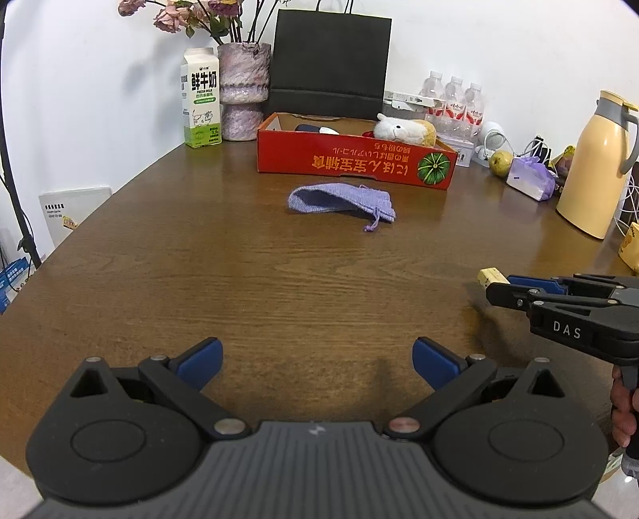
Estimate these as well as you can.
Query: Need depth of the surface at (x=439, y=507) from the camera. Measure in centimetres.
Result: Approx. 3.4 cm
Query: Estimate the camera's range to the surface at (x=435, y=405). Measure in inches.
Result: Approx. 2.6 in
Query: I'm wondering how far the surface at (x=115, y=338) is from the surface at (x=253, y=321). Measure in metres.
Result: Approx. 0.108 m
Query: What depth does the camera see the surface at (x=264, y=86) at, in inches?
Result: Approx. 22.8 in
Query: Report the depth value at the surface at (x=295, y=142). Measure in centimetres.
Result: Approx. 42.6 cm
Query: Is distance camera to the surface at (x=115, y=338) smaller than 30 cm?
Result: Yes
